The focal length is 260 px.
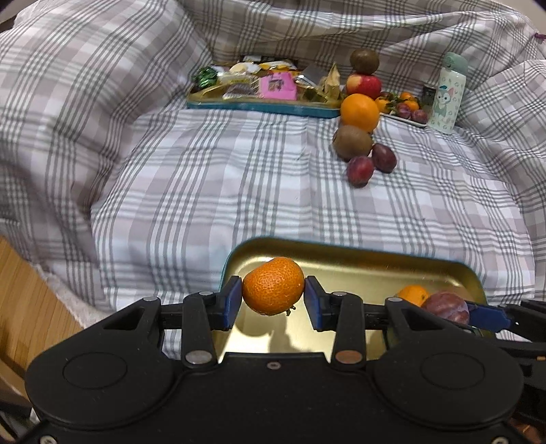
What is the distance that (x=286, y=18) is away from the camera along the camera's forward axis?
39.7 centimetres

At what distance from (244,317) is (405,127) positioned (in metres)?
0.47

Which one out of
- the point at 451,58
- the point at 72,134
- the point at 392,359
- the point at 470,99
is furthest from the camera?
the point at 470,99

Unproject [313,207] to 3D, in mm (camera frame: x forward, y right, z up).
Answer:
(297, 44, 18)

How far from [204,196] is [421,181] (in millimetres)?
316

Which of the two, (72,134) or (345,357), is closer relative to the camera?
(345,357)

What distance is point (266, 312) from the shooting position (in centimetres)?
13.7

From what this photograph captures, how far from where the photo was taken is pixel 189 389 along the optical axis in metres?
0.05

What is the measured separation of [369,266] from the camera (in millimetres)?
261

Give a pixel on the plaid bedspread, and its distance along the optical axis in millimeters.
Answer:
[239,178], 312 millimeters

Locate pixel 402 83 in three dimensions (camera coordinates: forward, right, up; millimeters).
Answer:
(509, 319, 348)

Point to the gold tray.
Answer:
(375, 263)

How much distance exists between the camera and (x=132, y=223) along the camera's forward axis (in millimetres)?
266

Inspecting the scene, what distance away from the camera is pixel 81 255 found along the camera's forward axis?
309 millimetres

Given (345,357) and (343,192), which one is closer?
(345,357)

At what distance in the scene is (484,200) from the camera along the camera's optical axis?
1.084ft

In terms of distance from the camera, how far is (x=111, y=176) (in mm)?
348

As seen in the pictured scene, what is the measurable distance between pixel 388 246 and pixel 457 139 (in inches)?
16.16

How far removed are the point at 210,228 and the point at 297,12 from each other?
1.582ft

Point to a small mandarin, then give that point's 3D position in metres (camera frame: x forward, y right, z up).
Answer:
(273,286), at (0.136, -0.001, -0.035)
